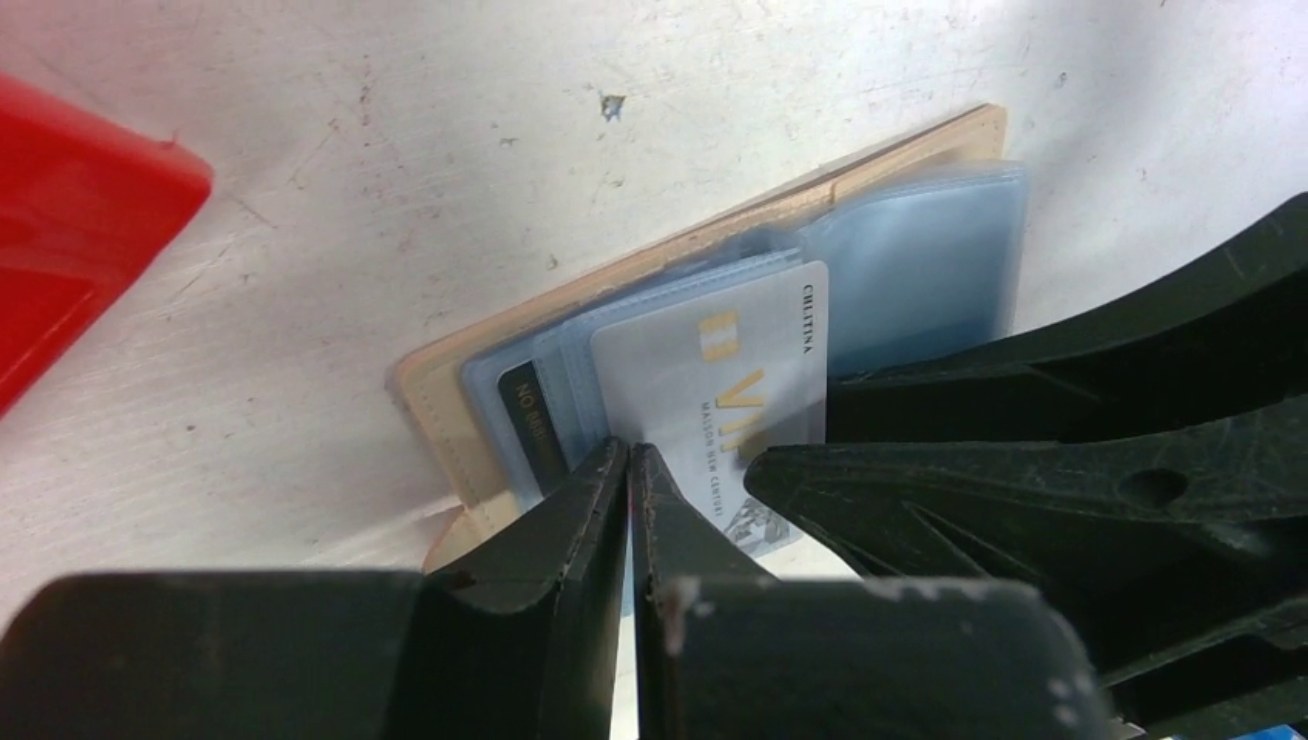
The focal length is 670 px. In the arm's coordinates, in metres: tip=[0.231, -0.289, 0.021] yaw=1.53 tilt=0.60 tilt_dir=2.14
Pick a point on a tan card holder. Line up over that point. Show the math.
Tan card holder: pixel (964, 137)
Going straight down, the gripper lands at: (602, 423)
Gap right in the image: about 0.101 m
Gap up in the image: about 0.056 m
Image right, in the arm's axes = (cos(yaw), sin(yaw)) = (cos(1.53), sin(1.53)) = (0.041, 0.999)
Image up, in the arm's axes = (-sin(yaw), cos(yaw)) = (-0.999, 0.041)
Move = gap right * image right + gap up * image up = 0.101 * (0.041, 0.999) + 0.056 * (-0.999, 0.041) = (-0.052, 0.103) m
Target = tip + move = (0.231, -0.289) + (-0.052, 0.103) = (0.179, -0.186) m
Length of the move = sqrt((-0.052)^2 + 0.103^2) = 0.115 m
Lined up already (within 0.02 m)? 0.115 >= 0.02, so no
